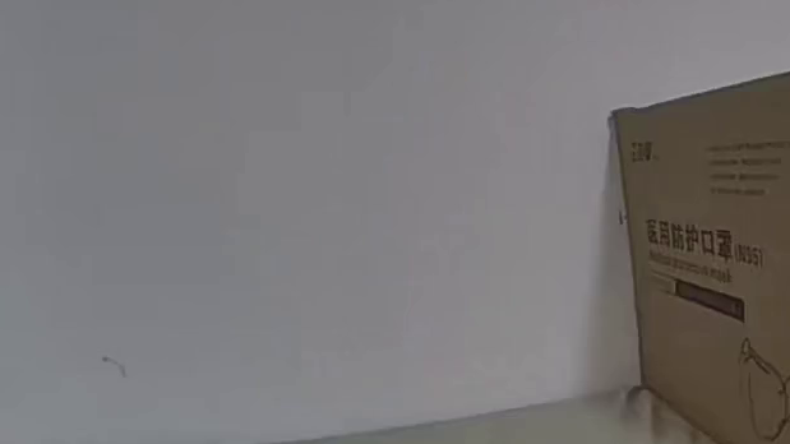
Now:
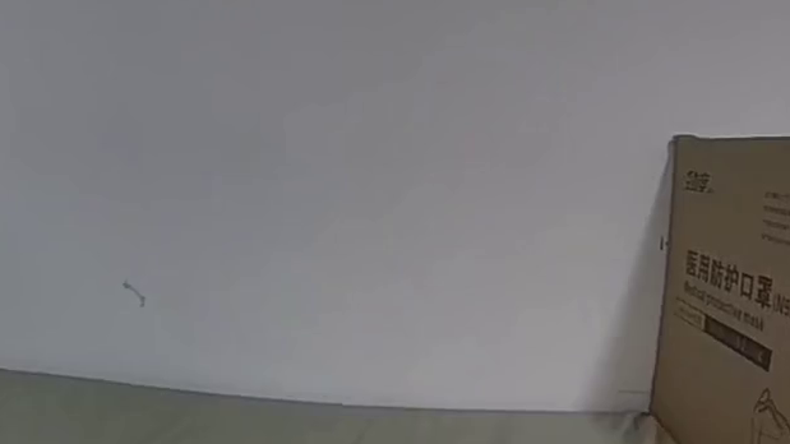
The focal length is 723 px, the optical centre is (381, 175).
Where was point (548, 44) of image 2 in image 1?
[471, 46]
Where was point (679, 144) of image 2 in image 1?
[618, 119]
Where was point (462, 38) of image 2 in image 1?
[386, 57]
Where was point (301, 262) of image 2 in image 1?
[271, 304]
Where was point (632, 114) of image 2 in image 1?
[566, 98]
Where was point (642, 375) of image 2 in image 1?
[628, 350]
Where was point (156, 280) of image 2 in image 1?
[133, 347]
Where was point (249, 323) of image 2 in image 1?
[231, 373]
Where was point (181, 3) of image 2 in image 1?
[108, 72]
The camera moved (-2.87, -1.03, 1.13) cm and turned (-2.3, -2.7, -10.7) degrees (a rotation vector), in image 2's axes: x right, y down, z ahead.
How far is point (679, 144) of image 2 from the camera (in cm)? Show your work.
In image 1: (618, 119)
Lens distortion: too large to triangulate
Estimated depth ≈ 117.9 cm
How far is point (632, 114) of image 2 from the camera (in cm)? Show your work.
In image 1: (566, 98)
Lens distortion: too large to triangulate
Estimated depth ≈ 119.5 cm
